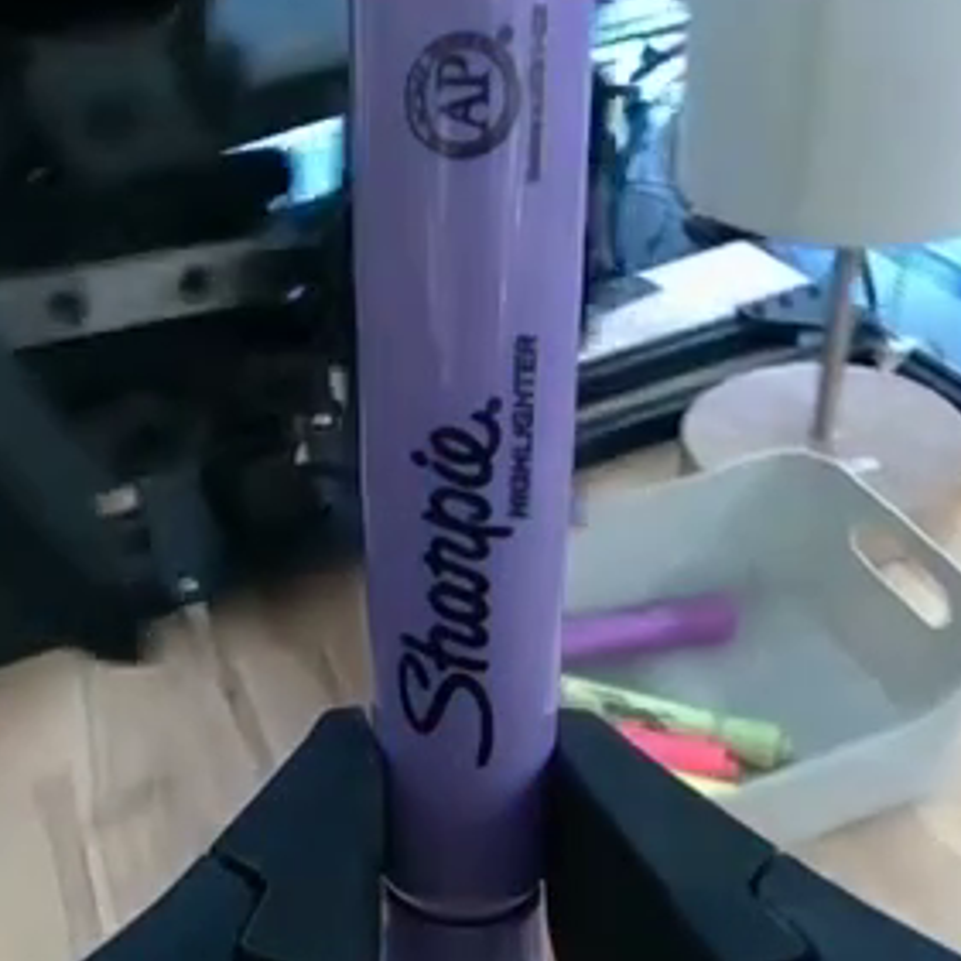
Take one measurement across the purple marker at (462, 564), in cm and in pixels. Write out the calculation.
True span ≈ 1.6 cm
Edges: (367, 564), (565, 564)
Apparent span = 565 − 367 = 198 px
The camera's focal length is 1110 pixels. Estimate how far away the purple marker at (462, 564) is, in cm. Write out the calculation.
Distance from the camera = focal length × true span / apparent span = 1110 × 1.6 / 198 = 9.0 cm
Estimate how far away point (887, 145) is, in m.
0.40
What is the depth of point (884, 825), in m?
0.42
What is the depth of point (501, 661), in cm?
8.7
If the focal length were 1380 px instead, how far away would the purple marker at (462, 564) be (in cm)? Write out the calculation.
Distance from the camera = focal length × true span / apparent span = 1380 × 1.6 / 198 = 11.2 cm
